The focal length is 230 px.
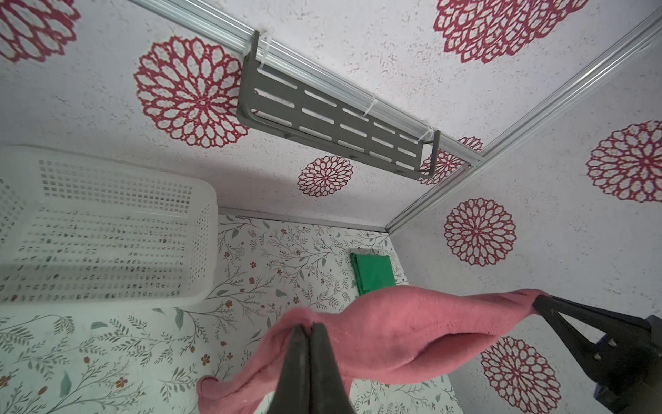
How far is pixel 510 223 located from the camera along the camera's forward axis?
2.261 feet

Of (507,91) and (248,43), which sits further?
(507,91)

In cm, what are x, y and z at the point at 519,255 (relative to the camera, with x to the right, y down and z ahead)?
(60.0, 13.5, 66.4)

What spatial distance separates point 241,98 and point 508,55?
22.53 inches

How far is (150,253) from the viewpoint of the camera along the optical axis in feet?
1.632

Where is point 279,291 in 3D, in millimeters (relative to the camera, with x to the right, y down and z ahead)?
(-84, 210, 600)

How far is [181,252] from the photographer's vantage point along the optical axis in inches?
20.93

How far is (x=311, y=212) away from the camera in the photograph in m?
0.823

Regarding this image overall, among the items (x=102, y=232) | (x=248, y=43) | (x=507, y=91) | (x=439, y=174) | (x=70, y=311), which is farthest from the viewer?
(x=439, y=174)

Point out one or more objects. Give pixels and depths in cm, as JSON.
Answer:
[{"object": "basket", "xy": [107, 222], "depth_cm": 48.9}]

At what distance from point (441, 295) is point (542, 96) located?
755mm

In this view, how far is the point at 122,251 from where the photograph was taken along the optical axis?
47.4 cm

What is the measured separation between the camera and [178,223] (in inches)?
22.12

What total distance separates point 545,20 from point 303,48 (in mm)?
491

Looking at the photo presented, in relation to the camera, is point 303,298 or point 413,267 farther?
point 413,267

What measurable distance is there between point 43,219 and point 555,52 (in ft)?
3.671

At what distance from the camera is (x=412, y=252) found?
3.131ft

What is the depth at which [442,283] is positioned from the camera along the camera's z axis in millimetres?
838
